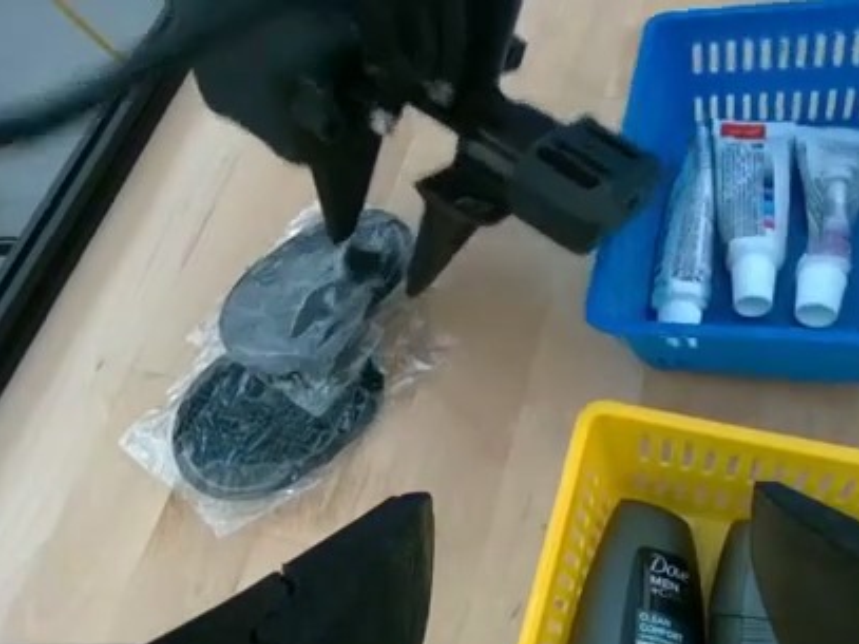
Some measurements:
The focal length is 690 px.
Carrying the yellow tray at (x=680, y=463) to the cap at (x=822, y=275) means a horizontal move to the right in the frame.
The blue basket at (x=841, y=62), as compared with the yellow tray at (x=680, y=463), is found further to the right in the image.
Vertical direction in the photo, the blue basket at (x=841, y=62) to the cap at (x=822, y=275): down.
